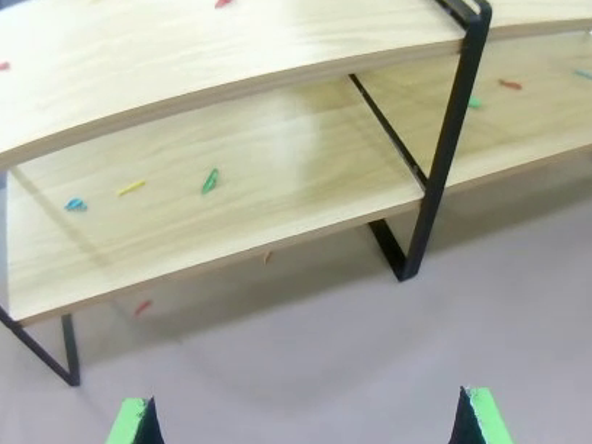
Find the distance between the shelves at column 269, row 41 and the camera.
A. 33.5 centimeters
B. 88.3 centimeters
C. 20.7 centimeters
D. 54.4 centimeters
A. 33.5 centimeters
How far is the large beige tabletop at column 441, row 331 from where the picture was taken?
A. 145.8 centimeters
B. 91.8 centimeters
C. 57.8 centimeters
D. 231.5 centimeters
C. 57.8 centimeters
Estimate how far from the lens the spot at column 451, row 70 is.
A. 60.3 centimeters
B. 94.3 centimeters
A. 60.3 centimeters
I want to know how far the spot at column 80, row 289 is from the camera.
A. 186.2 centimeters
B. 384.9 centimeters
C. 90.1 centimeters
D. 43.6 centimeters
D. 43.6 centimeters
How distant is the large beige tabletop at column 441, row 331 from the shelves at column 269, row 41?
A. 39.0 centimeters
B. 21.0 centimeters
A. 39.0 centimeters
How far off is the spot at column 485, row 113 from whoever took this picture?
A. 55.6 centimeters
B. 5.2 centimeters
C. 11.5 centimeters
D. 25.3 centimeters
A. 55.6 centimeters
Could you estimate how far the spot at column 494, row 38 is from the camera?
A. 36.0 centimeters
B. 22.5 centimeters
A. 36.0 centimeters
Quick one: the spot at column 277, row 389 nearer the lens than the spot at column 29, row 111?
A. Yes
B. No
B. No
